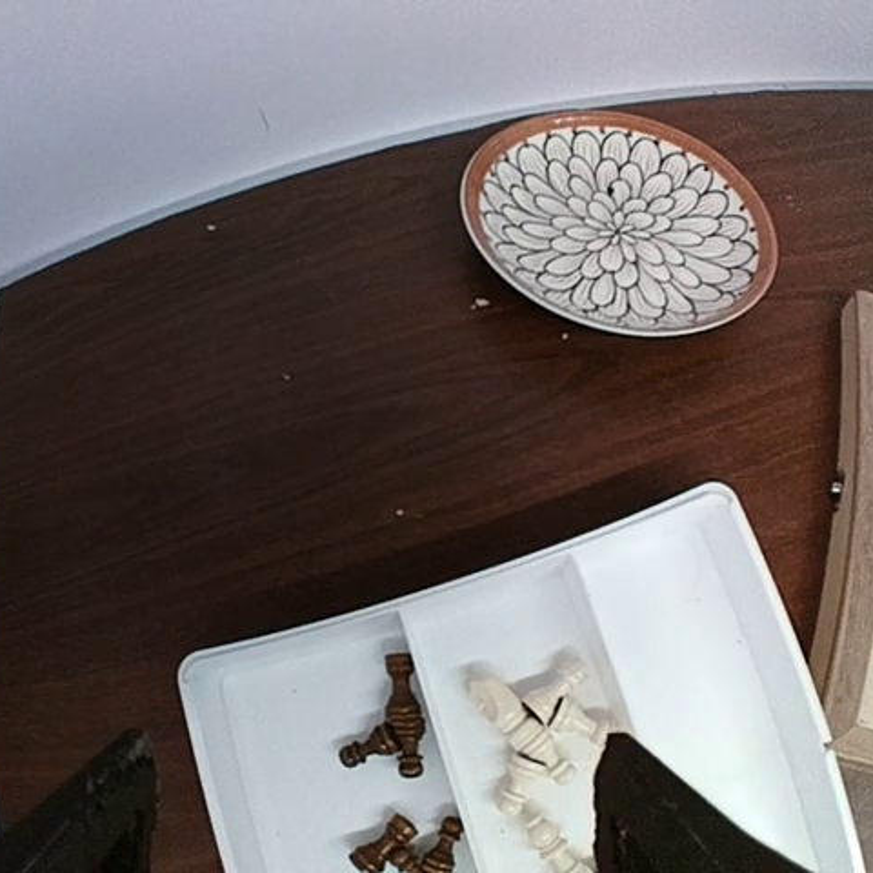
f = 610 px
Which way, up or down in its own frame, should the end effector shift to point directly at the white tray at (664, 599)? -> down
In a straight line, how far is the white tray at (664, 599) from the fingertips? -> 23.0 cm
